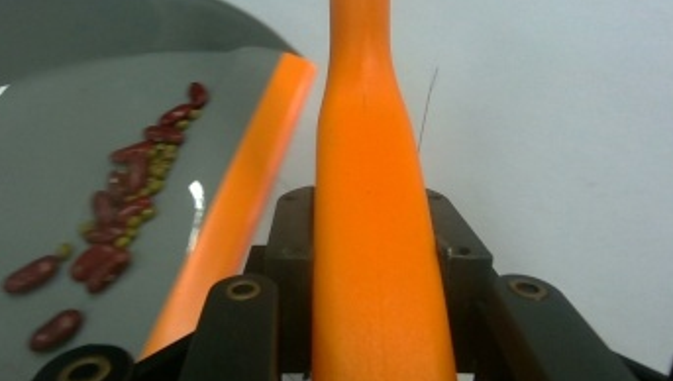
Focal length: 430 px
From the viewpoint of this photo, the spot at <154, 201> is 16.2 centimetres away.
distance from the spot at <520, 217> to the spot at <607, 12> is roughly 14.7 centimetres
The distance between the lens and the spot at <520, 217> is 15.9 centimetres.
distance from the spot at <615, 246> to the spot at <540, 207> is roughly 2.7 centimetres
